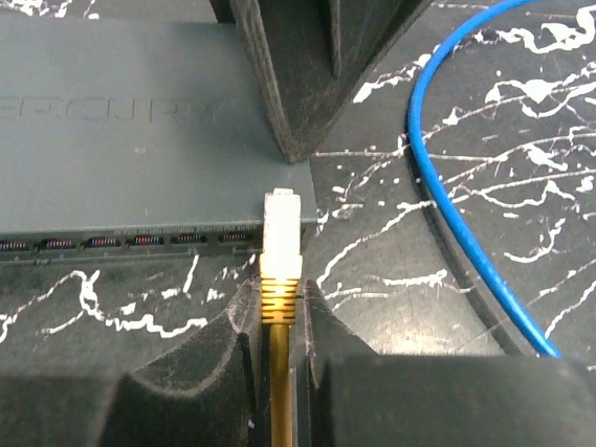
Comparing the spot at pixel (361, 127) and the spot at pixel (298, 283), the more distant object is the spot at pixel (361, 127).
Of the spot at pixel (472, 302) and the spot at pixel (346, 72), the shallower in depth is the spot at pixel (346, 72).
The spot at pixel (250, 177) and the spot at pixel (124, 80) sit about 2.5 inches from each other.
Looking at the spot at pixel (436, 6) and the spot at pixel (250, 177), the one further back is the spot at pixel (436, 6).
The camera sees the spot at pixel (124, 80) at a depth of 6.8 inches.
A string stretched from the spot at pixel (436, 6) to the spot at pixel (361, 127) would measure 4.4 inches.
